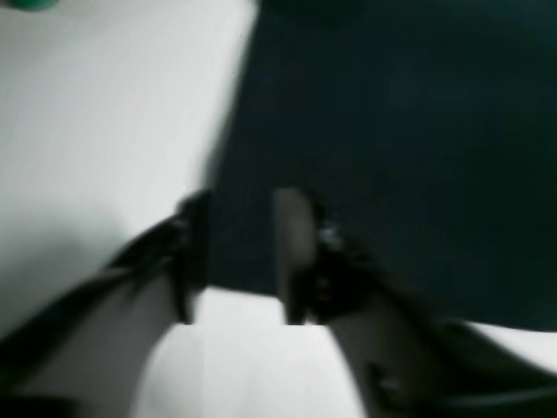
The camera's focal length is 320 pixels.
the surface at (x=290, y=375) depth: 17.4 cm
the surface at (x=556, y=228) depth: 22.4 cm
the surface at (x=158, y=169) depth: 23.8 cm
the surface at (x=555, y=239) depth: 22.1 cm
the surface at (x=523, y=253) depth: 21.6 cm
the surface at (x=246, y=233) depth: 20.1 cm
